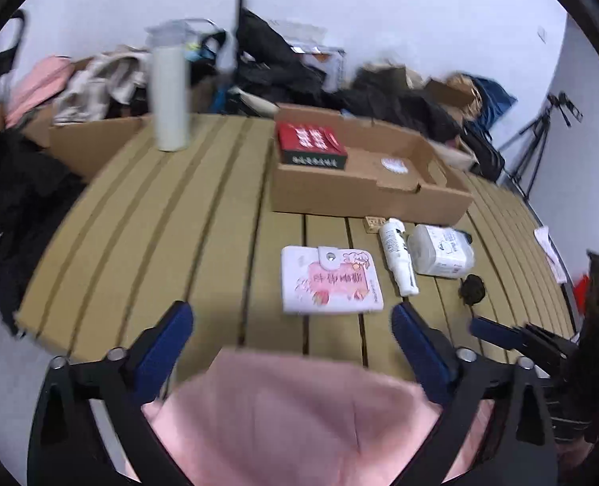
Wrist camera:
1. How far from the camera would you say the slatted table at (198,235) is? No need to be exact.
about 26 cm
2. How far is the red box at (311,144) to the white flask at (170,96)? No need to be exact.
about 24 cm
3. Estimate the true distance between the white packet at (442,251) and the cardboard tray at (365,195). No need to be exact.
about 12 cm
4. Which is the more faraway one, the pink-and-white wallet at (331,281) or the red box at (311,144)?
the red box
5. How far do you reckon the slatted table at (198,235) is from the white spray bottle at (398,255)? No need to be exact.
about 23 cm
